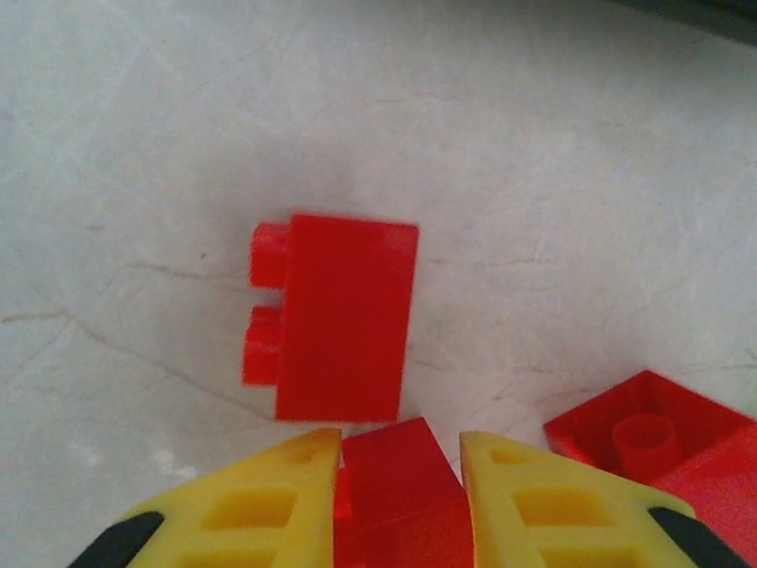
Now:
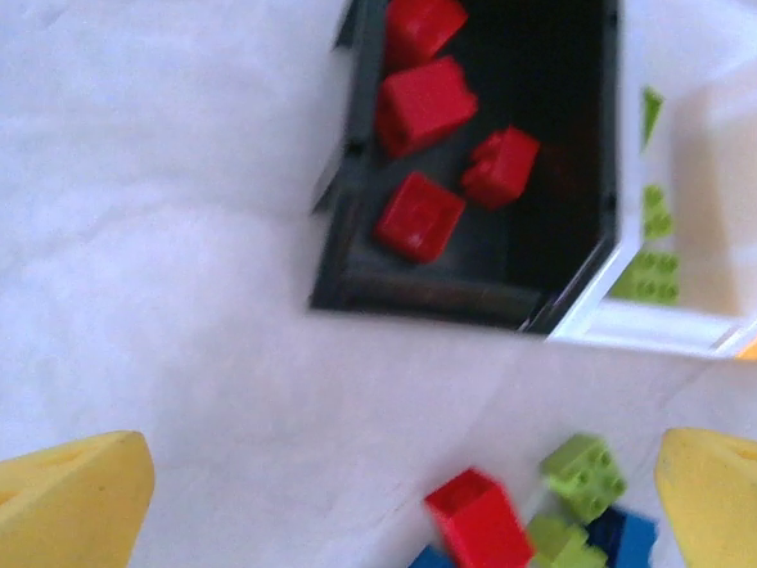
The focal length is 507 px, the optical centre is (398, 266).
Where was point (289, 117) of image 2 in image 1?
out of view
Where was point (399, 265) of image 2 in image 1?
out of view
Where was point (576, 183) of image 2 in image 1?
out of view
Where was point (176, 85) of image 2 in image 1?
out of view
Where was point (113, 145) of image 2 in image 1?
out of view
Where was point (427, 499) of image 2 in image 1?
[555, 427]
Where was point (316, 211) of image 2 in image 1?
out of view
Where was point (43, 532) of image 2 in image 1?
on the gripper
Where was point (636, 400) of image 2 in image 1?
out of view
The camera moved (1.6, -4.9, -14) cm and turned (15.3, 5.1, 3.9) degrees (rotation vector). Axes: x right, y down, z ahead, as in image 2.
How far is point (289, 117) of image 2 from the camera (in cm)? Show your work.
Match in image 1: out of view, so can't triangulate
Depth ≈ 25.6 cm
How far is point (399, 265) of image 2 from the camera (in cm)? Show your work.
Match in image 1: out of view, so can't triangulate
Depth ≈ 26.1 cm
